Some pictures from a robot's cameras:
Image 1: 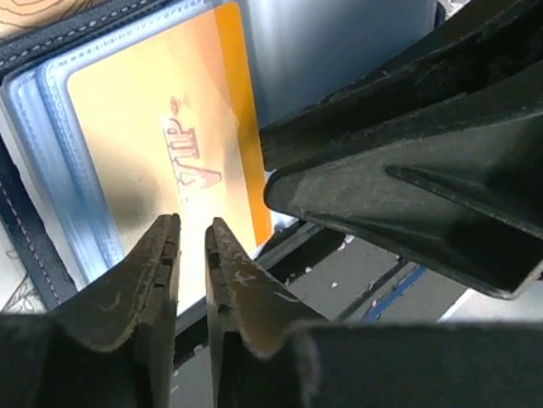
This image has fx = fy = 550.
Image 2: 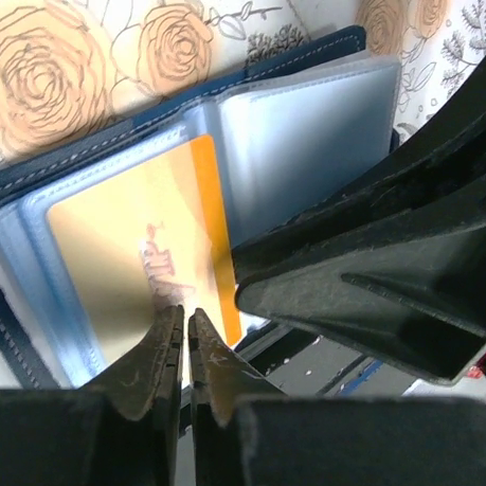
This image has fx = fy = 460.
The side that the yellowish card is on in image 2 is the left.
